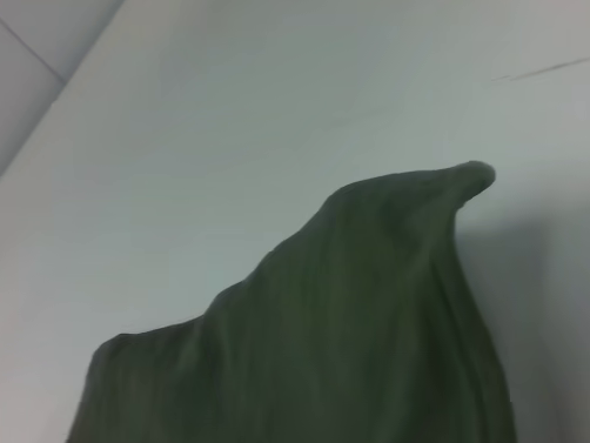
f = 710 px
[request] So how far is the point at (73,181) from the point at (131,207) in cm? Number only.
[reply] 16.0
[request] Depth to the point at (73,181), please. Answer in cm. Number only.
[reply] 73.6
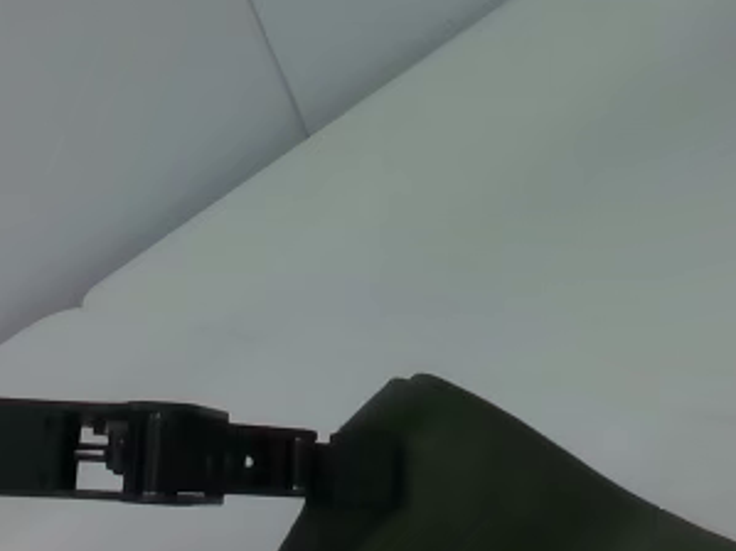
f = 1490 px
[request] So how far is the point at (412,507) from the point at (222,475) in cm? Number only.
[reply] 7.6
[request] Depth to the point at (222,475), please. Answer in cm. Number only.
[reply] 43.5
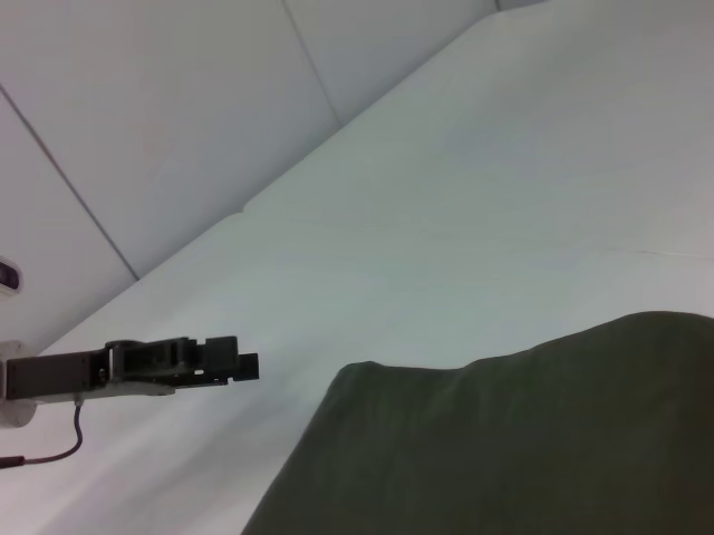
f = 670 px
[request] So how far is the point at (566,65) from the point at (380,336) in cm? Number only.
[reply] 49.8
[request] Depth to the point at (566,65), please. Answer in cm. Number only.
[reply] 83.8
